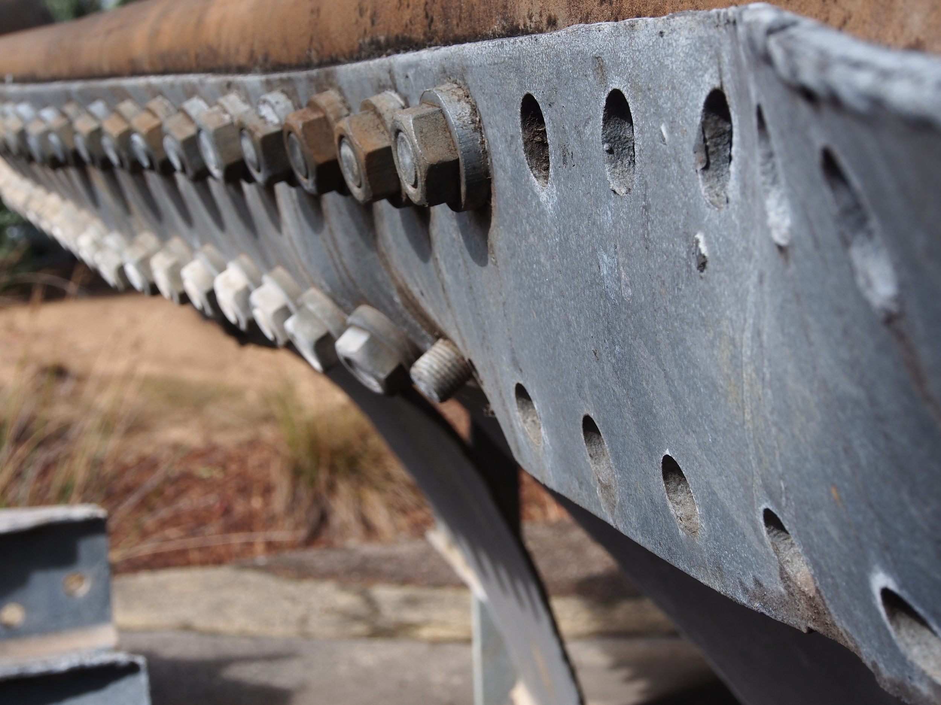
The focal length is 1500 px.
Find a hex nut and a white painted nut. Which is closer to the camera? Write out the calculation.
Hex nut: pixel (442, 149), depth ≈ 38.6 cm
White painted nut: pixel (375, 352), depth ≈ 50.2 cm
Comparison: 38.6 < 50.2
Closer: hex nut
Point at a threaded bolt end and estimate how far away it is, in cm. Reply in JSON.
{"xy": [440, 371], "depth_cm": 47.9}
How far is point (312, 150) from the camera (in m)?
0.442
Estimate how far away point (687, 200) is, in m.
0.313
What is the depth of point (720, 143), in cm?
30.5
